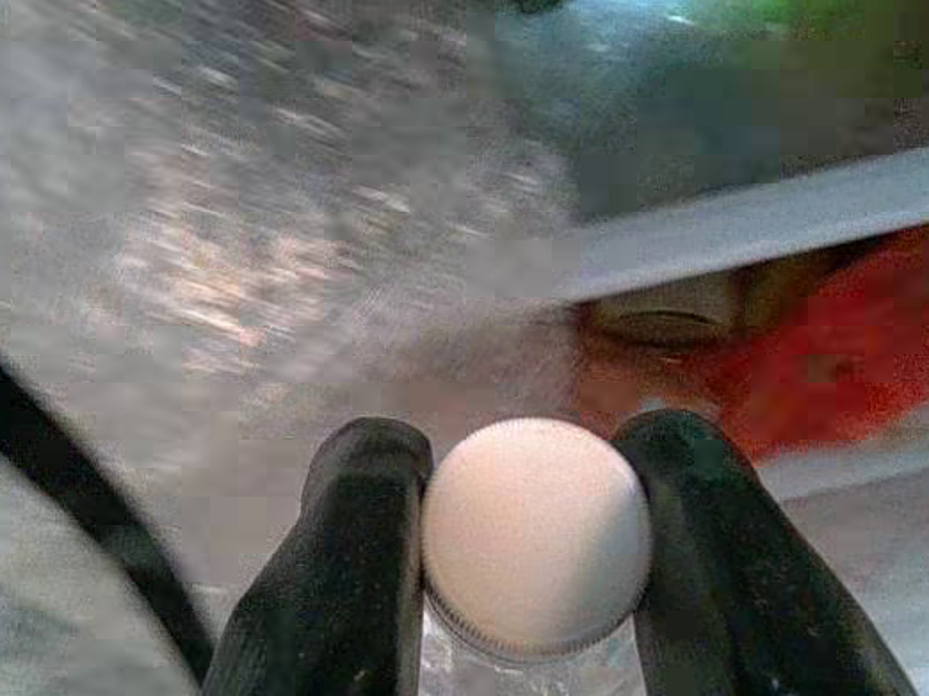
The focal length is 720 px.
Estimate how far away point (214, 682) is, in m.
0.060
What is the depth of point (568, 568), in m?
0.081
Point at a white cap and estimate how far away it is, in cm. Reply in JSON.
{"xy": [534, 509], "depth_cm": 8.4}
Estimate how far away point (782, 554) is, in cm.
6.7
